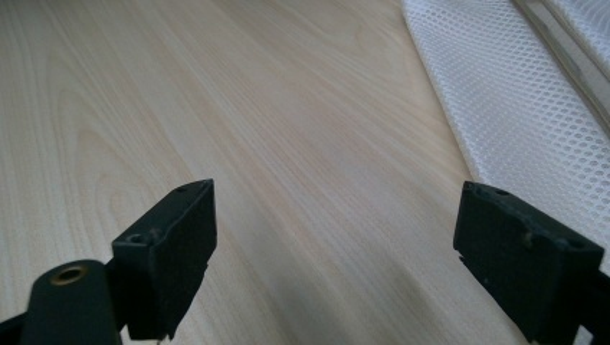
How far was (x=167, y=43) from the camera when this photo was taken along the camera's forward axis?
211 millimetres

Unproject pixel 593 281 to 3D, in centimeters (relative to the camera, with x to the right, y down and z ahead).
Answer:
(5.9, 2.2, 6.3)

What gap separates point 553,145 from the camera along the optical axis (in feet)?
0.460

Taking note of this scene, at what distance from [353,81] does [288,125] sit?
4.9 cm

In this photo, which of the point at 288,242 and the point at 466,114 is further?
the point at 466,114

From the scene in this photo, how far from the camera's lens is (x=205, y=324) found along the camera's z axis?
11.7 centimetres

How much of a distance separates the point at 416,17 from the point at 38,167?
23.1cm

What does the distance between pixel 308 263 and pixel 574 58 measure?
0.169 metres

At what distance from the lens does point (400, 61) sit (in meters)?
0.190

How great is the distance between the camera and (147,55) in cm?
20.6

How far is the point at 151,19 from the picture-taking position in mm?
228

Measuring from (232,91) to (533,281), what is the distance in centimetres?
16.4

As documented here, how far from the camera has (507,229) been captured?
0.076 meters

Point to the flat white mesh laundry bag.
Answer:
[520, 101]

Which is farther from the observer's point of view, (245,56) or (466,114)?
(245,56)

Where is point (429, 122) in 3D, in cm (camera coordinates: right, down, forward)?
(6.6, -2.7, 16.3)

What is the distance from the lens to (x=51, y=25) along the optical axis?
0.230m

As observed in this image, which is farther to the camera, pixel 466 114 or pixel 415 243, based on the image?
pixel 466 114
